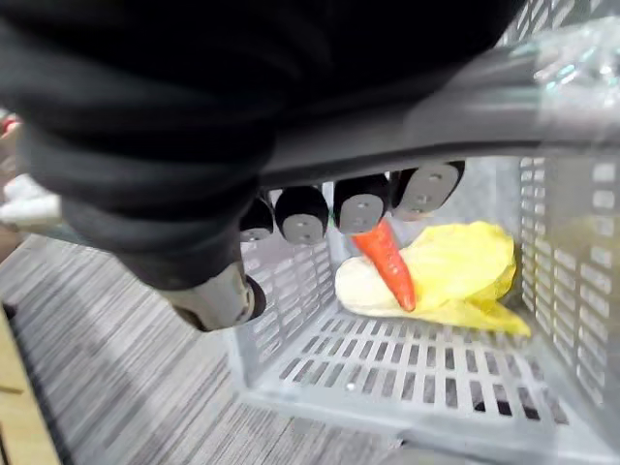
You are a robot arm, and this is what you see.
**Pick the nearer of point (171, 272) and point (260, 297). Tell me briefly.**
Point (171, 272), I think.

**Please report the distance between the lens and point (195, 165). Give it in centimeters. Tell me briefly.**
Looks like 5.2 centimeters.

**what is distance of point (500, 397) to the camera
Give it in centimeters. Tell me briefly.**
Estimated at 19.8 centimeters.

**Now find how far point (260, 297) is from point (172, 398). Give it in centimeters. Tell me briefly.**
Best guess: 82.3 centimeters.

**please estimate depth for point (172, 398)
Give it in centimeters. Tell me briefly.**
I'd estimate 77.5 centimeters.

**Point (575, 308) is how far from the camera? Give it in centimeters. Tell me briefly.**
About 18.3 centimeters from the camera.

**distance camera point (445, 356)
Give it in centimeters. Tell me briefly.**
Approximately 24.6 centimeters.

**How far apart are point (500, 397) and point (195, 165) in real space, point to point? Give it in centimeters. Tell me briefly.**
It's about 24.1 centimeters.

